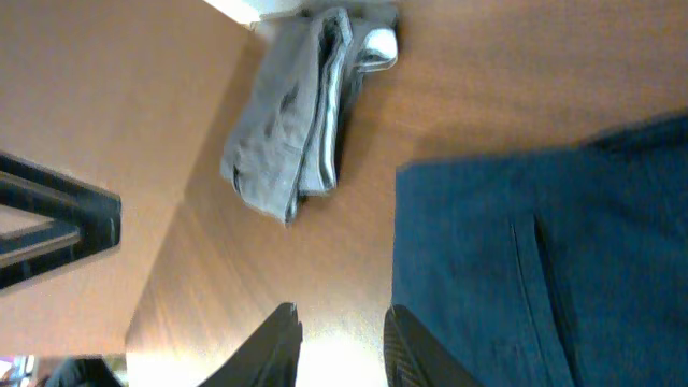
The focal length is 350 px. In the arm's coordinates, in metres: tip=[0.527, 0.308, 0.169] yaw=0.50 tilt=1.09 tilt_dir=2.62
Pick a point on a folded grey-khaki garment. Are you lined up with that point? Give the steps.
Folded grey-khaki garment: at (290, 128)
Where the gripper would land if it went straight down: (534, 336)
Gap right in the picture ≈ -0.219 m
Gap up in the picture ≈ 0.234 m
Picture right, in the arm's axes = (cos(yaw), sin(yaw)) = (cos(0.50), sin(0.50)) = (0.878, 0.479)
Picture up, in the arm's axes = (-sin(yaw), cos(yaw)) = (-0.479, 0.878)
Move = gap right × picture right + gap up × picture up = -0.219 × (0.878, 0.479) + 0.234 × (-0.479, 0.878) = (-0.304, 0.101) m
Goal = tip + move = (0.527, 0.308) + (-0.304, 0.101) = (0.223, 0.409) m
Distance to move = √((-0.304)² + 0.101²) = 0.320 m
Lined up (within 0.02 m)? 0.320 ≥ 0.02, so no
